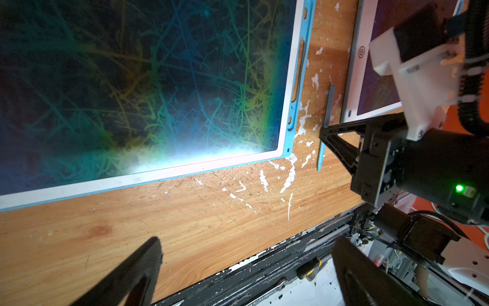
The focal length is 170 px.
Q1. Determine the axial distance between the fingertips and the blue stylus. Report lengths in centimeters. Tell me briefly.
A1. About 16.9 centimetres, forward only.

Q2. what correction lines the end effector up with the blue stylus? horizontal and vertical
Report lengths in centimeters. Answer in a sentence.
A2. You'd go 11.2 centimetres to the right and 5.5 centimetres up.

